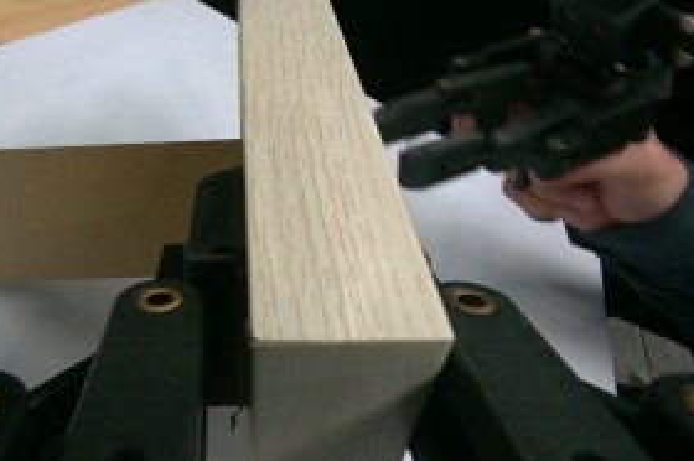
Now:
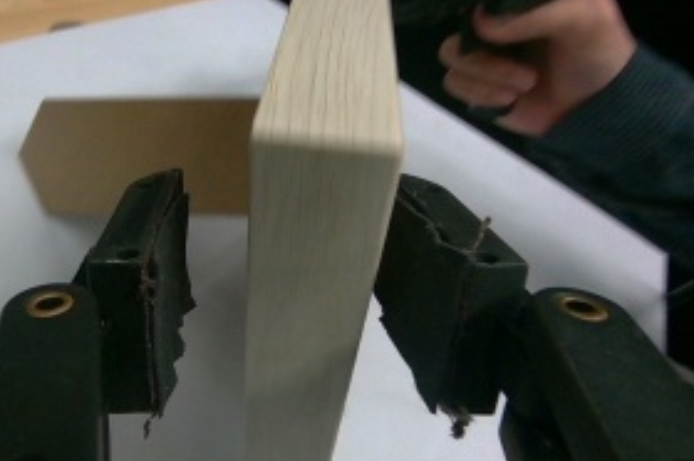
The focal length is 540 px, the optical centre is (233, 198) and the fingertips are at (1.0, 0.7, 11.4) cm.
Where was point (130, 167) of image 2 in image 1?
[47, 223]
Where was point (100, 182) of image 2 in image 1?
[13, 245]
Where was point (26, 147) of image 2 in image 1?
out of view
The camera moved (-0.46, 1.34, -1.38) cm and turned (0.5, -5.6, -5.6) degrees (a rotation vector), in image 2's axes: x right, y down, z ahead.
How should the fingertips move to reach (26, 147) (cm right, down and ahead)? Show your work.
Match in image 1: out of view, so can't triangulate
Depth by eye ~ 30.5 cm
Right of the camera = (x - centre x) * depth / focal length = (26 - 233) * 30.5 / 540 = -11.7 cm
Down from the camera = (y - centre y) * depth / focal length = (147 - 198) * 30.5 / 540 = -2.9 cm
Offset = (right, down, depth) - fingertips = (-11.7, -2.9, 30.5) - (1.0, 0.7, 11.4) = (-12.7, -3.6, 19.1) cm
Would closing now pinch that exact spot? no
